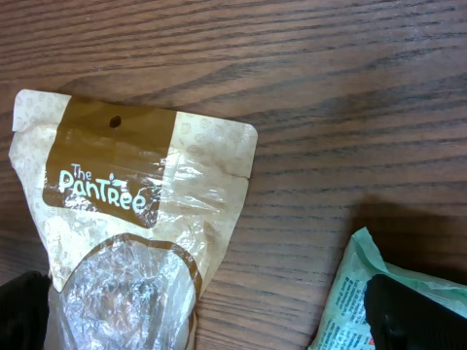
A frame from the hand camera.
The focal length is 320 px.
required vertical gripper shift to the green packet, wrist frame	2.4 inches down
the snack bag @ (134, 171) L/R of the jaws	left
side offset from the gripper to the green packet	2.4 inches right
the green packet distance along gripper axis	1.3 inches
